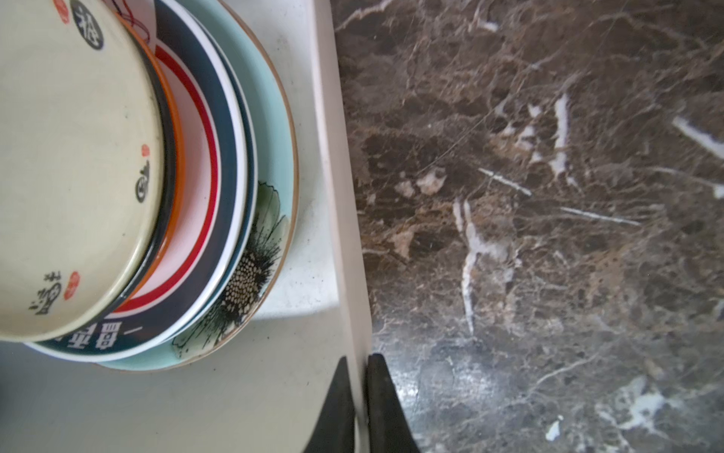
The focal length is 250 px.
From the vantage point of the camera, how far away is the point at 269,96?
0.120 meters

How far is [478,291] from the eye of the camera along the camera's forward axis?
0.470 feet

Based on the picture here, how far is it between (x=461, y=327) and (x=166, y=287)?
160 mm

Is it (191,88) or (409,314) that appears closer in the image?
(191,88)

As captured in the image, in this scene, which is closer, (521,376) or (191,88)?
(191,88)

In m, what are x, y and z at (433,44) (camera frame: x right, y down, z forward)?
(0.039, -0.093, 0.140)

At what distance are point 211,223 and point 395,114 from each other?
11.0cm

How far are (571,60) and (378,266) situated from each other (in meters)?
0.145

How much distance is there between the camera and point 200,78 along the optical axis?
0.116 metres

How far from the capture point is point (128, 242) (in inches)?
4.49

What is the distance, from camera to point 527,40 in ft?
0.443

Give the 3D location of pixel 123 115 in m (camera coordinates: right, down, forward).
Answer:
(-0.109, -0.047, 0.116)

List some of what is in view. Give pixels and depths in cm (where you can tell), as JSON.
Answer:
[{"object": "dark-rimmed plate", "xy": [231, 157], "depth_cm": 11.3}, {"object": "plastic bin", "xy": [333, 157]}, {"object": "teal floral plate", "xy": [274, 129], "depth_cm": 12.0}]

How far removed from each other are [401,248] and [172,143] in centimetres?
12.0

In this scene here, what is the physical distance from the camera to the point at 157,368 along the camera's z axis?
14.2 centimetres

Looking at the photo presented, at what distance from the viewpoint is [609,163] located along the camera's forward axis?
13.3 centimetres

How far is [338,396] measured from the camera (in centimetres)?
7.1
